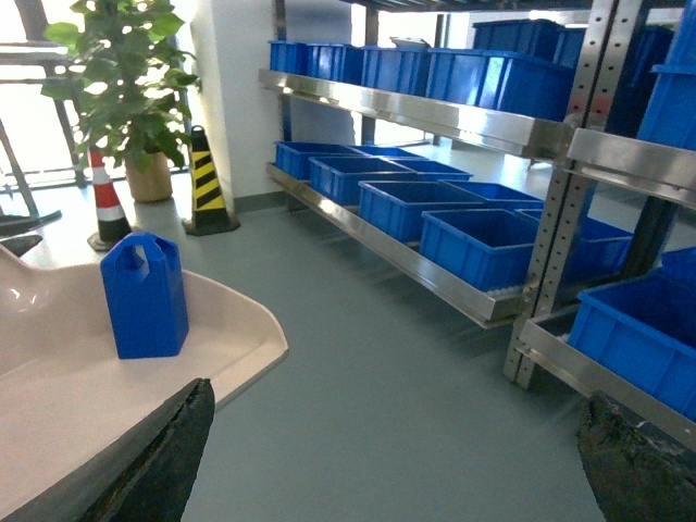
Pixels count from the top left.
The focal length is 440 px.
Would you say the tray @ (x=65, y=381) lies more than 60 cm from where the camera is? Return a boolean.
false
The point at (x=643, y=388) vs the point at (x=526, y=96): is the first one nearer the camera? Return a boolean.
true
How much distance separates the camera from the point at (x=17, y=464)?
approximately 24.0 cm
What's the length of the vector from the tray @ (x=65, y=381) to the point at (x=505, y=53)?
approximately 128.2 cm
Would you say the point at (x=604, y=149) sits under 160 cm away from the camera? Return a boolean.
true
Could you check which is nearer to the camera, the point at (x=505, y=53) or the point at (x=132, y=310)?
the point at (x=132, y=310)
